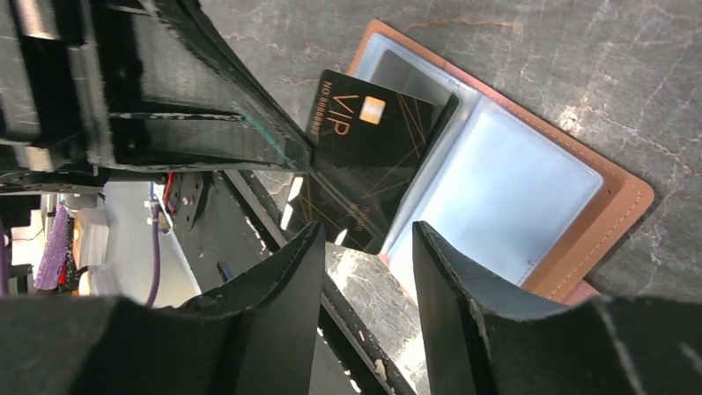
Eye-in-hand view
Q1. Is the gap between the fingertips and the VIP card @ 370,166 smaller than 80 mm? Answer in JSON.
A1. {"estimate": true}

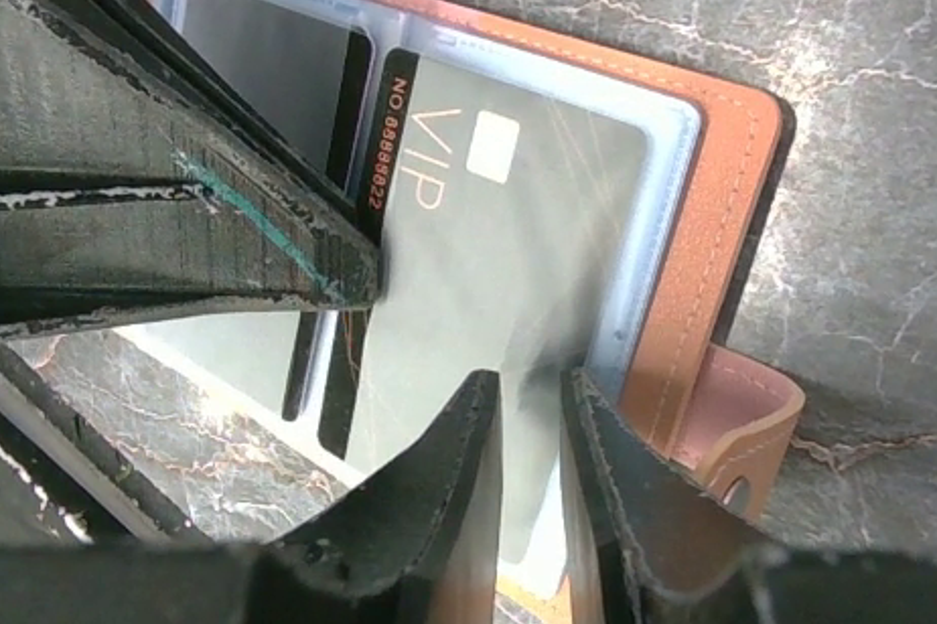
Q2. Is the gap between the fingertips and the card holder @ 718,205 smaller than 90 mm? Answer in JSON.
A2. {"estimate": true}

